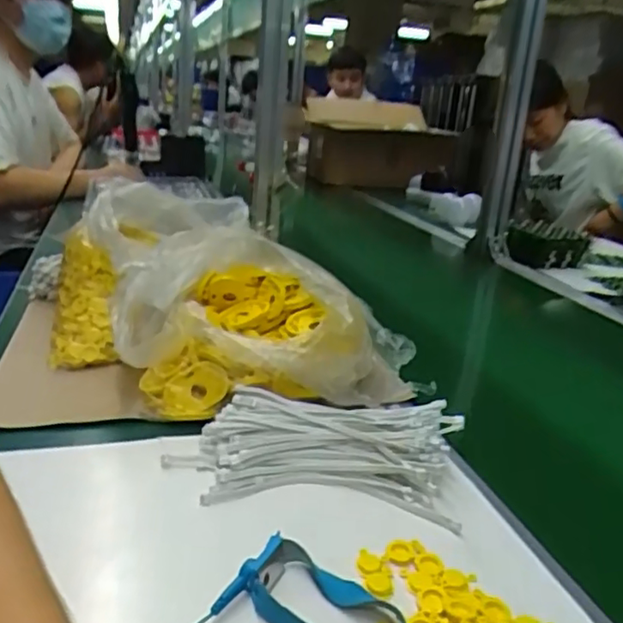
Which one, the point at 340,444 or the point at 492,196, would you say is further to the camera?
the point at 492,196

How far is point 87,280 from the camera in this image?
23.65 inches

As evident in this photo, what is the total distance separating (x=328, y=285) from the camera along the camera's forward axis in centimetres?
55.5

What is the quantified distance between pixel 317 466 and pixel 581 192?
144.6 centimetres

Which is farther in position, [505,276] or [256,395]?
[505,276]

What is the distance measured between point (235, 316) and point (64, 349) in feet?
0.530

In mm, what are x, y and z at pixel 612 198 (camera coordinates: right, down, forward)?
(786, -295, 1592)

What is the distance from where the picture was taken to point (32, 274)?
2.451 ft

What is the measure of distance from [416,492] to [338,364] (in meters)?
0.122

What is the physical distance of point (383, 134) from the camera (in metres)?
1.782

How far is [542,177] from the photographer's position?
1.698 meters

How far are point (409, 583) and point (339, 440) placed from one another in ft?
0.394

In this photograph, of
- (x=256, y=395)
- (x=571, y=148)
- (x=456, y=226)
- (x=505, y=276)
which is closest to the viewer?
(x=256, y=395)

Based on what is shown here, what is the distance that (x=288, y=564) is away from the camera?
359mm

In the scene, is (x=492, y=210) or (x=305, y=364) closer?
(x=305, y=364)

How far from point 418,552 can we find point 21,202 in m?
1.277

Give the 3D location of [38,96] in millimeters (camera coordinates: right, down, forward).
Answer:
(-649, -510, 1447)

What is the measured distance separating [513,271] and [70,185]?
919 mm

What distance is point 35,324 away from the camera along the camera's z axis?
2.470 feet

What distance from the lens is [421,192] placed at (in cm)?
173.9

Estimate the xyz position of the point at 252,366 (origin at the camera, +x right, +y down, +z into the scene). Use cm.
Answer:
(-4.7, 4.5, 49.1)

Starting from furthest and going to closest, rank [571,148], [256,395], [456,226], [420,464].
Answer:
[571,148] → [456,226] → [256,395] → [420,464]

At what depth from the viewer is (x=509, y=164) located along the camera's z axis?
46.26 inches
